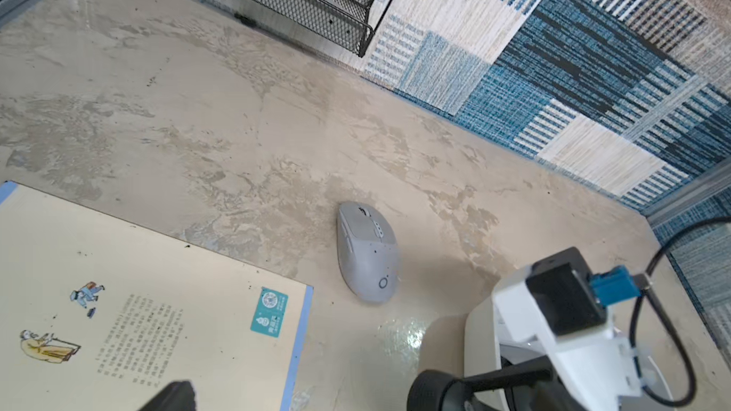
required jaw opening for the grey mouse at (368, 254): 2.5 inches
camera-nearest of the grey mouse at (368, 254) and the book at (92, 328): the book
